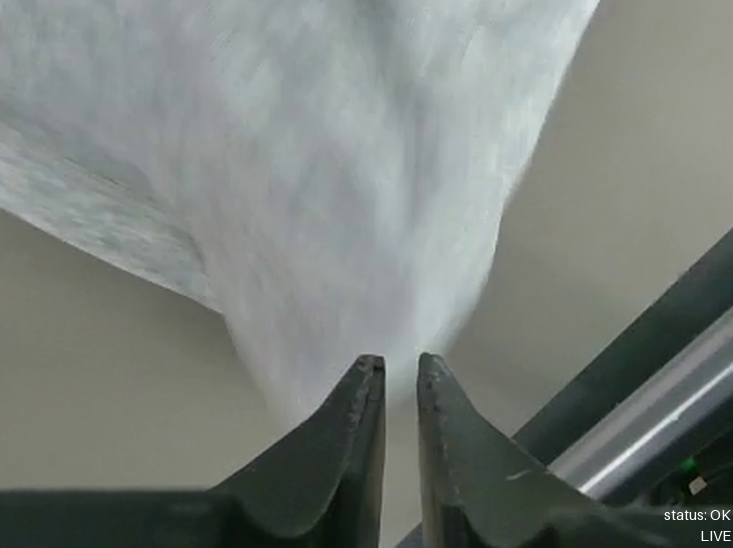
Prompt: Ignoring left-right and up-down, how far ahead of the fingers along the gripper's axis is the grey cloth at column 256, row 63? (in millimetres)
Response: The forward offset of the grey cloth at column 256, row 63 from the gripper's fingertips along the tool axis is 59mm.

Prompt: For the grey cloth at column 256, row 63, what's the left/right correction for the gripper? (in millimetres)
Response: Relative to the jaws, the side-to-side position of the grey cloth at column 256, row 63 is 33mm to the left.

